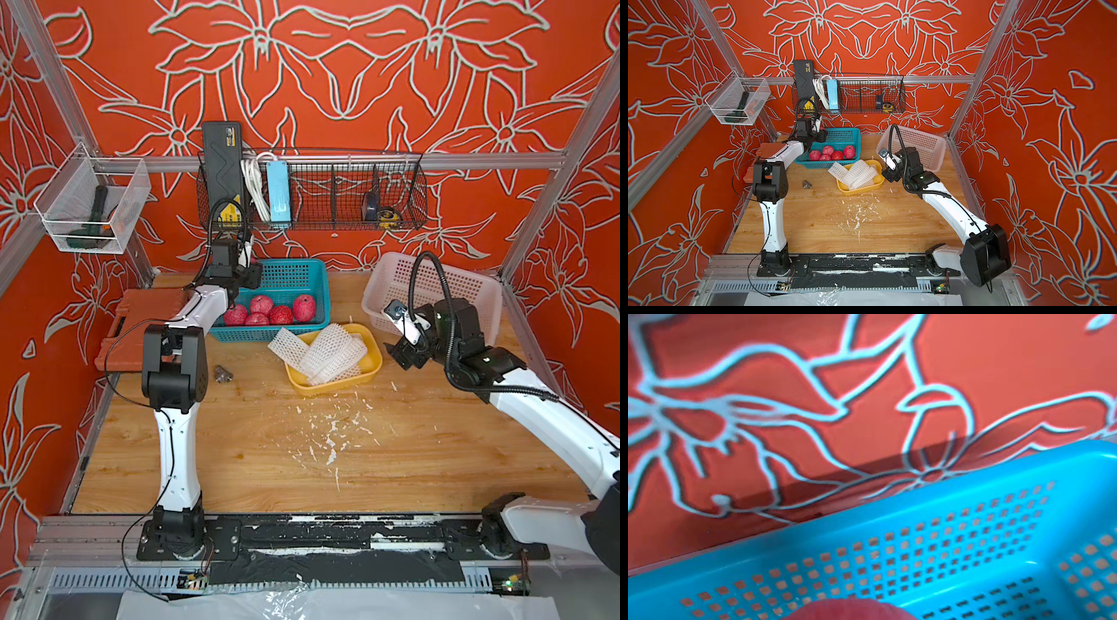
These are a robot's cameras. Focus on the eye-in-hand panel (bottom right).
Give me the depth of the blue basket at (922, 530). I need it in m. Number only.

0.189

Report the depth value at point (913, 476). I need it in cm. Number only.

31.2

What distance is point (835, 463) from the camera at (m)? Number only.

0.259

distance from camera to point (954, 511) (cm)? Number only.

18.8

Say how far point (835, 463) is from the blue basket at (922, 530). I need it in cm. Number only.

10.5

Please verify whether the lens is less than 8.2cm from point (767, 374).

No.

